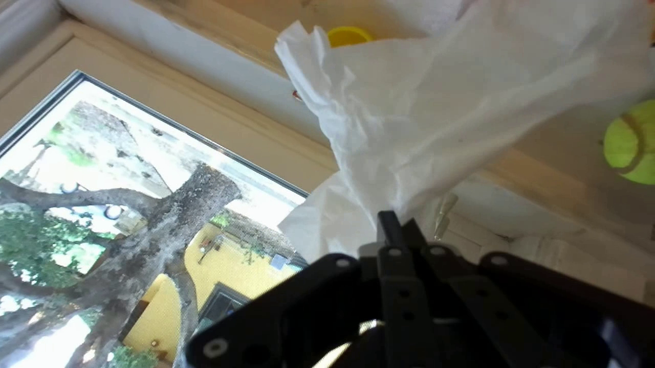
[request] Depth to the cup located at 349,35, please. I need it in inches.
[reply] It's roughly 14.1 inches from the lens.
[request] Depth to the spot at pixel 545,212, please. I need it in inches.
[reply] It's roughly 13.8 inches from the lens.
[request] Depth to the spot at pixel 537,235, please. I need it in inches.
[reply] It's roughly 15.0 inches from the lens.
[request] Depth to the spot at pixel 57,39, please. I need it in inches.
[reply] It's roughly 16.9 inches from the lens.
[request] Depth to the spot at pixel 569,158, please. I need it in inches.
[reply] It's roughly 15.0 inches from the lens.
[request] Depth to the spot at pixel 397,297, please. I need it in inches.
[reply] It's roughly 3.7 inches from the lens.
